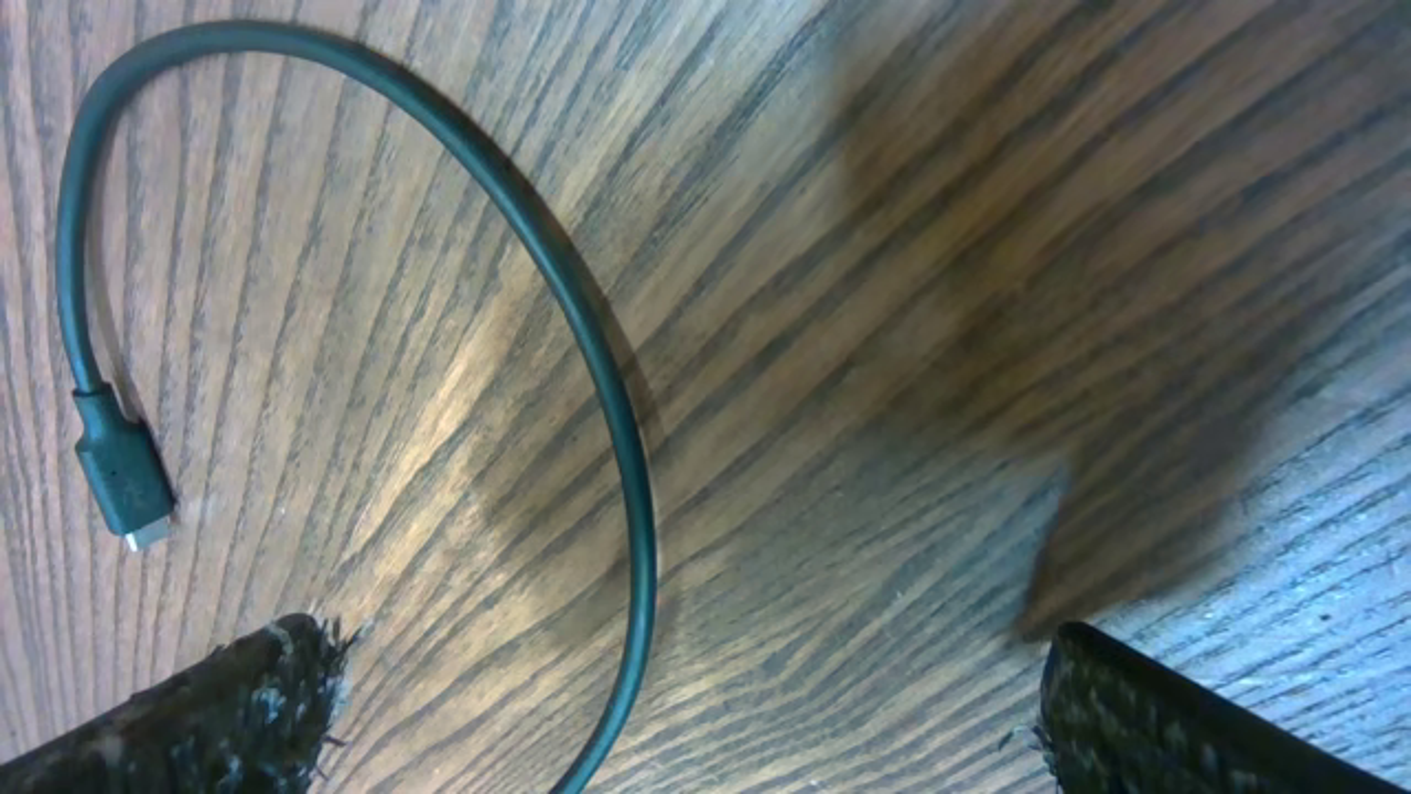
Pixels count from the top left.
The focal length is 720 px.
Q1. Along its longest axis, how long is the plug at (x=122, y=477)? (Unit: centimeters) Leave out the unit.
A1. 3.3

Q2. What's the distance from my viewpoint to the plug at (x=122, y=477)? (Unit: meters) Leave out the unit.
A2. 0.154

